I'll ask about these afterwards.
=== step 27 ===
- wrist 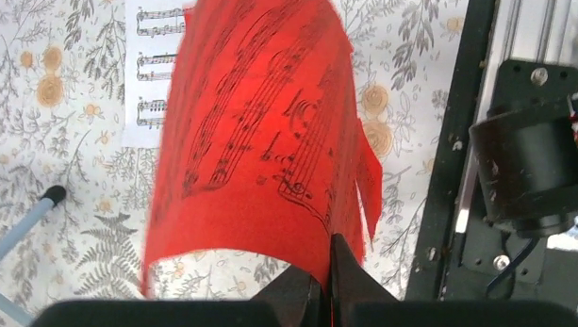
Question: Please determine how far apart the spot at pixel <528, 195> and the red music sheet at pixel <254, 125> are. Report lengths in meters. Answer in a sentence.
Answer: Between the spot at pixel <528, 195> and the red music sheet at pixel <254, 125>, the distance is 0.19 m.

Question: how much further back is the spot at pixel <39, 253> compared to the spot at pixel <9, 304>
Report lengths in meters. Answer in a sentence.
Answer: Subtracting the depth of the spot at pixel <9, 304> from that of the spot at pixel <39, 253> gives 0.13 m.

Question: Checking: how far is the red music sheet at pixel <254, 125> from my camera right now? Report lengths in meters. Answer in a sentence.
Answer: Seen from the camera, the red music sheet at pixel <254, 125> lies at a depth of 0.12 m.

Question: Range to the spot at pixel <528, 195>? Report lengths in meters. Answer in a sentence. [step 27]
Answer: The spot at pixel <528, 195> is at a depth of 0.23 m.

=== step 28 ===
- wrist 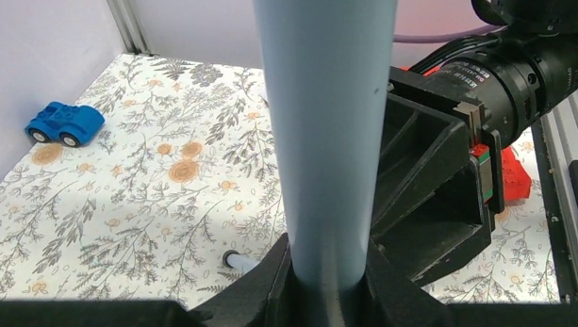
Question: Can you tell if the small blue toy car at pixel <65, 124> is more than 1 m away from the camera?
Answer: No.

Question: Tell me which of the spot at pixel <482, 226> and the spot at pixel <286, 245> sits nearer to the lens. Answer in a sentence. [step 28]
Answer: Between the spot at pixel <286, 245> and the spot at pixel <482, 226>, the nearer to the camera turns out to be the spot at pixel <286, 245>.

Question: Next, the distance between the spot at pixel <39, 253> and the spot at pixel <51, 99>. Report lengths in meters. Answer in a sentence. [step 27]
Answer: Going straight from the spot at pixel <39, 253> to the spot at pixel <51, 99> covers 0.19 m.

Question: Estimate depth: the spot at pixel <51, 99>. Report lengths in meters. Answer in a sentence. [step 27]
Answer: From the lens, the spot at pixel <51, 99> is about 0.54 m away.

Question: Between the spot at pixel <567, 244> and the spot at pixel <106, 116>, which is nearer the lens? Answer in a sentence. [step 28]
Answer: Comparing how far the spot at pixel <106, 116> and the spot at pixel <567, 244> are from the camera, the nearer is the spot at pixel <567, 244>.

